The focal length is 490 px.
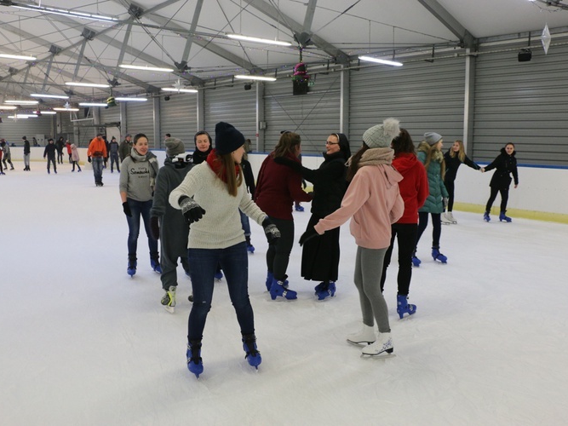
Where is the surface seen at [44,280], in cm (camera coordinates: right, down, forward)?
(-219, 62, 458)

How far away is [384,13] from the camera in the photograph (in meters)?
11.5

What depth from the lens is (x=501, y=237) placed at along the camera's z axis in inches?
268

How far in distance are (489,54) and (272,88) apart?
798cm

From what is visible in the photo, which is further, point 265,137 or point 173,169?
point 265,137

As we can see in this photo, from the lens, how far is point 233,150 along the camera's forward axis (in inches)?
97.7

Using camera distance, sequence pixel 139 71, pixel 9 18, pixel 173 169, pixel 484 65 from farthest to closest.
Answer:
pixel 139 71
pixel 9 18
pixel 484 65
pixel 173 169

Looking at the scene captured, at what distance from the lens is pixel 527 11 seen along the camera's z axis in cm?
993

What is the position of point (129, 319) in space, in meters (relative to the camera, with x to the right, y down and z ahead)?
(-1.11, 0.76, 3.58)

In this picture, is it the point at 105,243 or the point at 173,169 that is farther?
the point at 105,243

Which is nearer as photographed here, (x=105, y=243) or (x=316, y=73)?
(x=105, y=243)

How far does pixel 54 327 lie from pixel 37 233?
3.97m

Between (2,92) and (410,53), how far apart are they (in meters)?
26.3

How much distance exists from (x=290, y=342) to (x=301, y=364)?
0.33 metres

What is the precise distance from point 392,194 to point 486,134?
10.1 m

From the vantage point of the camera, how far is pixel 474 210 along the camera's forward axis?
30.4 feet

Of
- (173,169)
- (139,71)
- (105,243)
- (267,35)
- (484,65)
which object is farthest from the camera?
(139,71)

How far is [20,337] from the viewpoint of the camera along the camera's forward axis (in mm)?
3208

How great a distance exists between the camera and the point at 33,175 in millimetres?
17127

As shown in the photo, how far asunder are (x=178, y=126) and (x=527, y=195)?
1668cm

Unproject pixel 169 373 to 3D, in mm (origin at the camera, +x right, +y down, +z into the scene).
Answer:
(-626, 876, 2715)

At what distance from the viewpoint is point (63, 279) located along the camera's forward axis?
15.2 ft

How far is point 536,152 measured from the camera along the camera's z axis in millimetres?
11103
